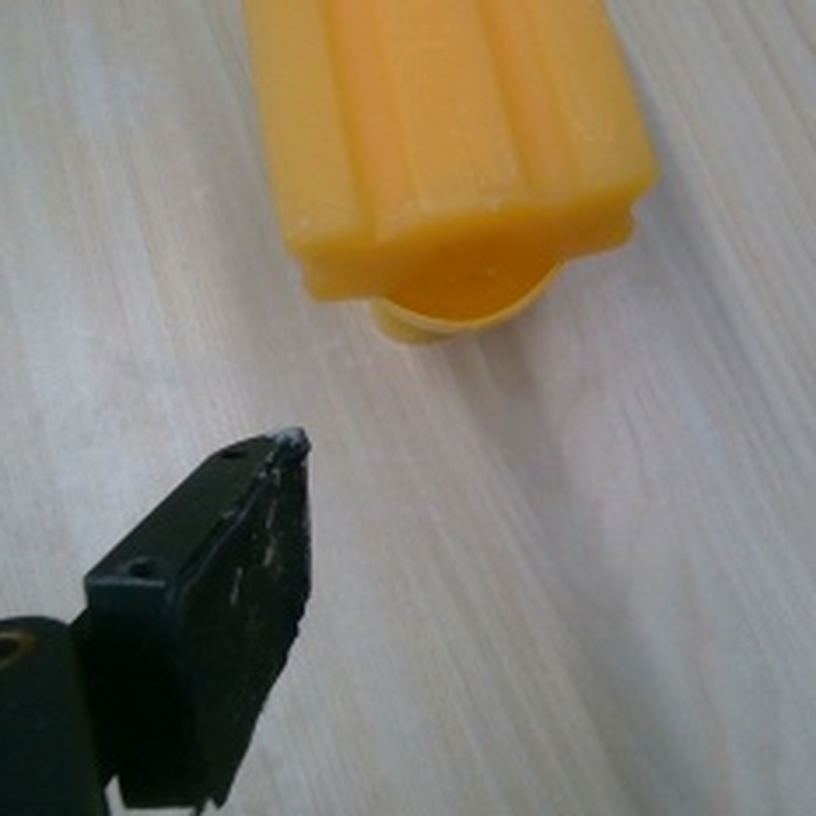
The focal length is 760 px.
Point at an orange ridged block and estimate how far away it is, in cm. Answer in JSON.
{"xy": [457, 148], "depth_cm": 14.1}
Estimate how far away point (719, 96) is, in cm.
24.6
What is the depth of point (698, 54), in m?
0.250
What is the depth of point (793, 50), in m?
0.252
